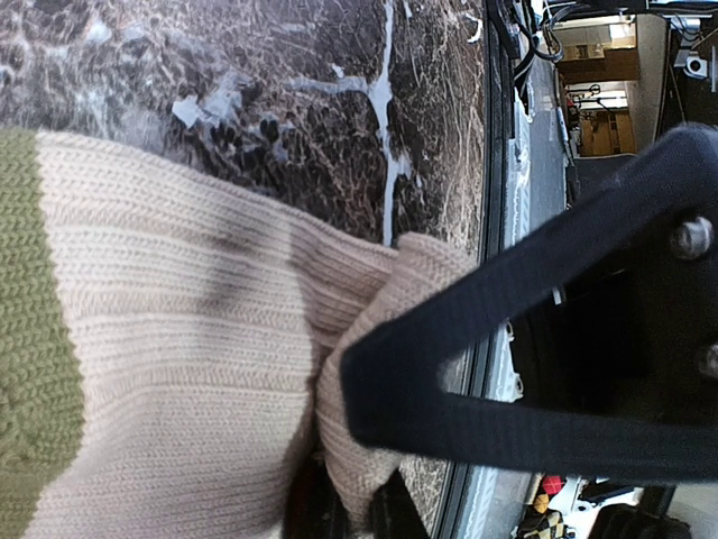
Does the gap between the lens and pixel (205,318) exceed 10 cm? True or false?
false

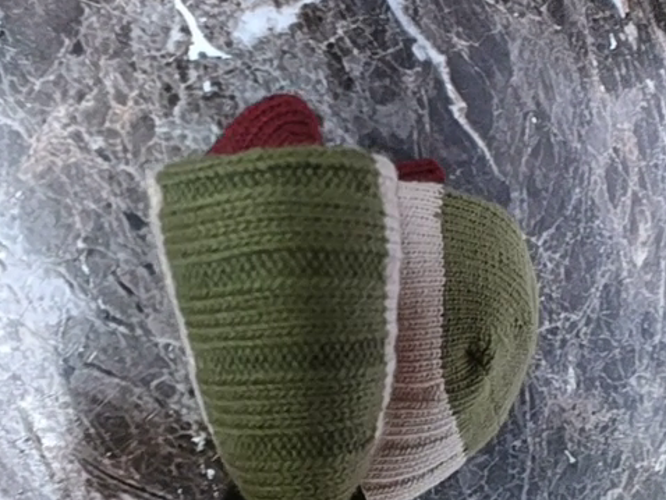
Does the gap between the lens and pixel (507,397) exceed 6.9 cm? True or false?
true

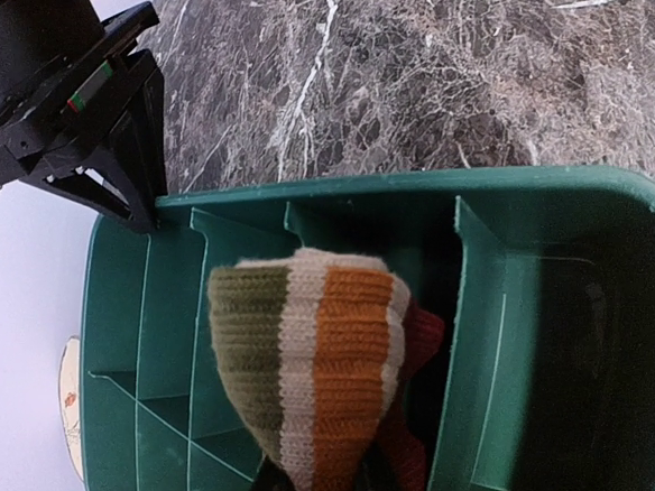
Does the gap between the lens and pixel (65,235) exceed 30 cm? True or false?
true

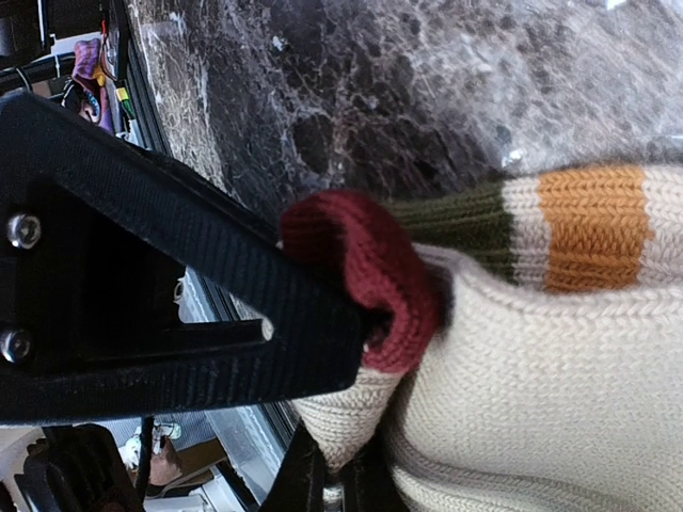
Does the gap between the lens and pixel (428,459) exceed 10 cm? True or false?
false

